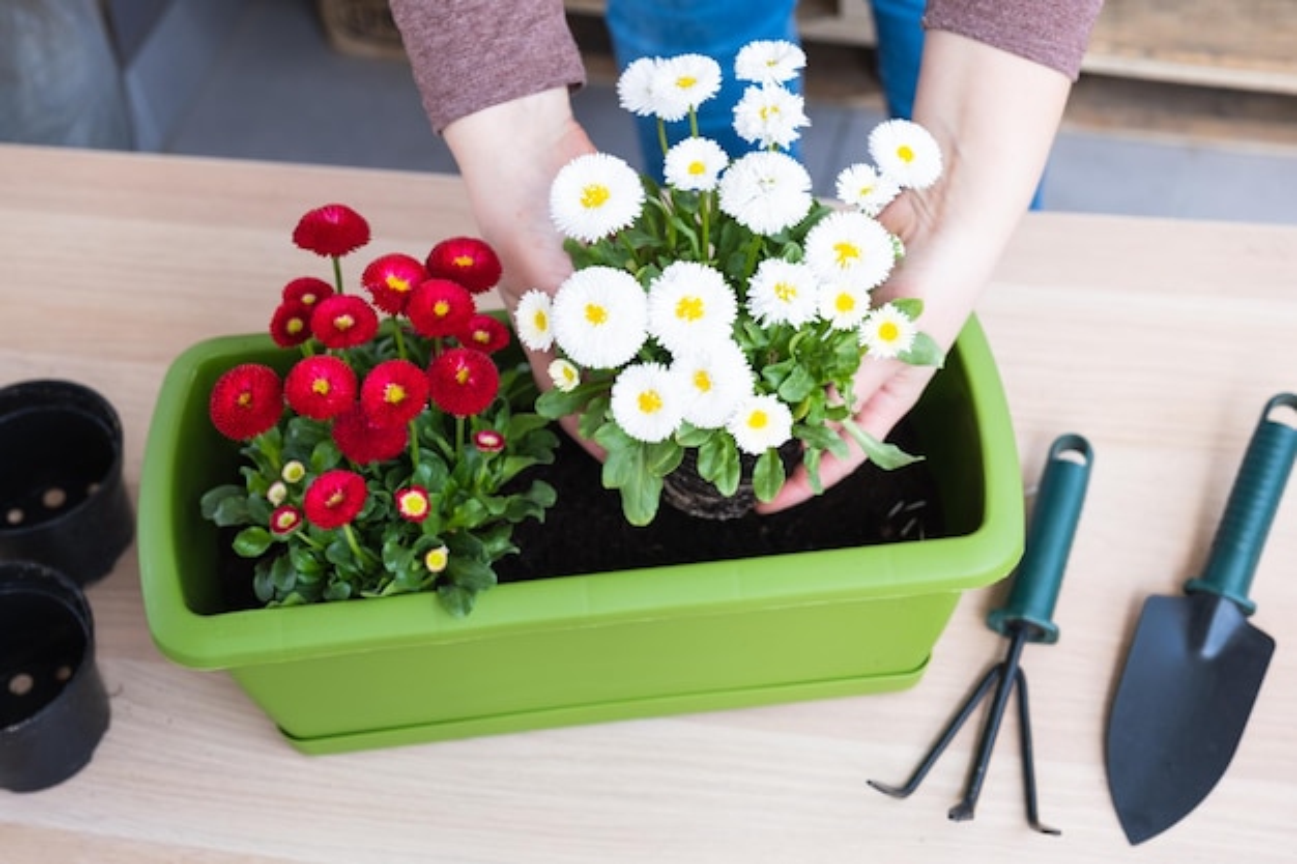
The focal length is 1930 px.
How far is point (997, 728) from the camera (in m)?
0.882
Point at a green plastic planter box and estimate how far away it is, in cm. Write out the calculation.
Location: (581, 614)
Endpoints: (152, 620), (1010, 570)
Apparent size = √((1010 − 152)² + (620 − 570)²) = 859 px
Physical size ≈ 37.6 cm
Distance from the camera = focal length × physical size / apparent size = 1930 × 37.6 / 859 = 84.5 cm
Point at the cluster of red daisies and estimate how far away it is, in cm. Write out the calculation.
Location: (384, 382)
Endpoints: (272, 527), (471, 241)
Apparent size = √((471 − 272)² + (527 − 241)²) = 348 px
Physical size ≈ 14.2 cm
Distance from the camera = focal length × physical size / apparent size = 1930 × 14.2 / 348 = 78.8 cm
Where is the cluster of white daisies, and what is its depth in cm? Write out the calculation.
Location: (699, 286)
Endpoints: (574, 386), (889, 121)
Apparent size = √((889 − 574)² + (386 − 121)²) = 412 px
Physical size ≈ 16.5 cm
Distance from the camera = focal length × physical size / apparent size = 1930 × 16.5 / 412 = 77.3 cm
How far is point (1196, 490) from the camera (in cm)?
96.1
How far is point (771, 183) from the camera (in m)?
0.774
